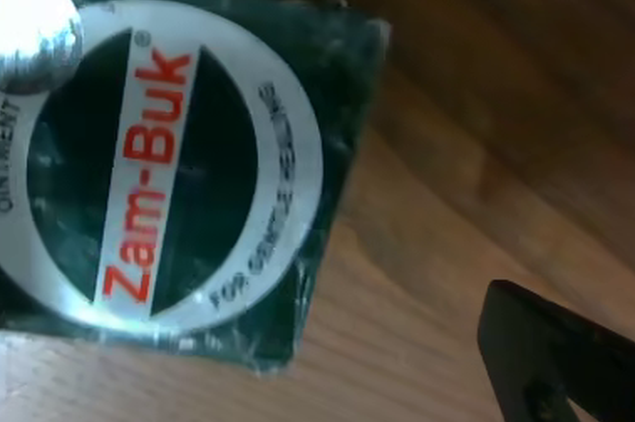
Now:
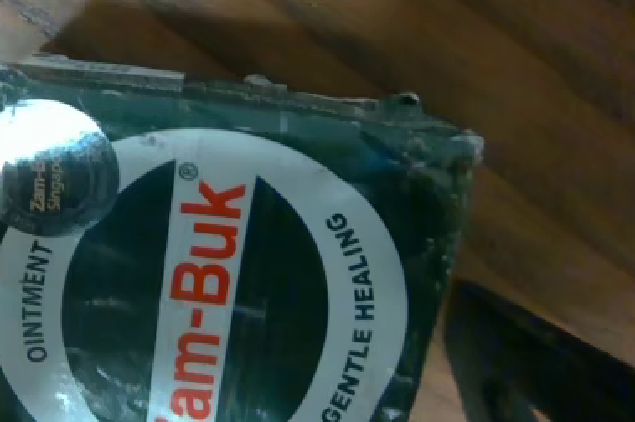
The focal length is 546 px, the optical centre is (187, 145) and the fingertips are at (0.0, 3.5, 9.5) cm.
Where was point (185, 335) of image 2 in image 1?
[135, 191]
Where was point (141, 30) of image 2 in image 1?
out of view
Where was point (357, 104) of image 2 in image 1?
[293, 3]
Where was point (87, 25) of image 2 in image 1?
out of view
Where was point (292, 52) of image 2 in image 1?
out of view
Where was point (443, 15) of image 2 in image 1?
out of view
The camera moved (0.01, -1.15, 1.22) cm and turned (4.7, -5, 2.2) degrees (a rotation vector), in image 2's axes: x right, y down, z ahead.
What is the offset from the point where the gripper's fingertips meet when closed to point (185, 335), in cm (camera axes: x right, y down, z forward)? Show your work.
Same point in image 1: (135, 191)
Lens distortion: small
Without the rotation = (135, 191) rotated by (-4.7, 5, -2.2) degrees = (185, 237)
Parallax in y = 237 − 335 = -98 px
Pixels from centre = 237 − 145 = 92 px
Depth = (focal length × move down − pixels from centre × move ahead) ÷ parallax = (546 × (-1.15) − 92 × 1.22) ÷ (-98) = (-627.9 − 112.24) ÷ (-98) = -740.14 ÷ (-98) = 7.6 cm
Right of the camera = (x − centre x) × depth ÷ focal length = (185 − 187) × 7.6 ÷ 546 = 0.0 cm
Down from the camera = (y − centre y) × depth ÷ focal length = (335 − 145) × 7.6 ÷ 546 = 2.6 cm
Offset = (right, down, depth) − fingertips = (0.0, 2.6, 7.6) − (0.0, 3.5, 9.5) = (0.0, -0.9, -1.9) cm
Between the fingers? maybe
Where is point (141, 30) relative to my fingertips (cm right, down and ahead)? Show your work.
Same point in image 1: out of view, so can't triangulate
Depth by eye ≈ 8.6 cm
Right of the camera = (x − centre x) × depth ÷ focal length = (141 − 187) × 8.6 ÷ 546 = -0.7 cm
Down from the camera = (y − centre y) × depth ÷ focal length = (30 − 145) × 8.6 ÷ 546 = -1.8 cm
Offset = (right, down, depth) − fingertips = (-0.7, -1.8, 8.6) − (0.0, 3.5, 9.5) = (-0.7, -5.3, -0.9) cm
Between the fingers? no
